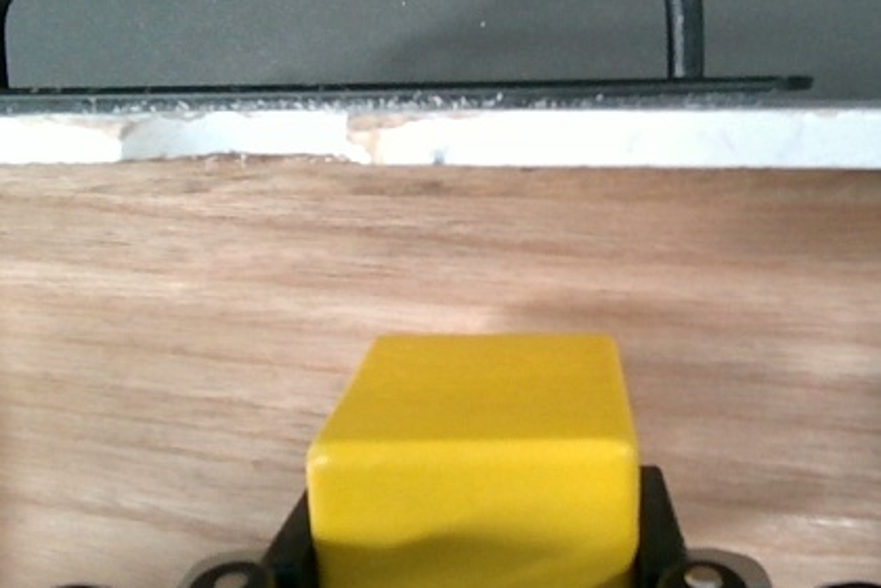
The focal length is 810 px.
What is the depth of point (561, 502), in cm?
11.9
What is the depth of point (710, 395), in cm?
19.6
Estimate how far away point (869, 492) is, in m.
0.195
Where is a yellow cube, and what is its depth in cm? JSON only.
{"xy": [470, 469], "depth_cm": 11.8}
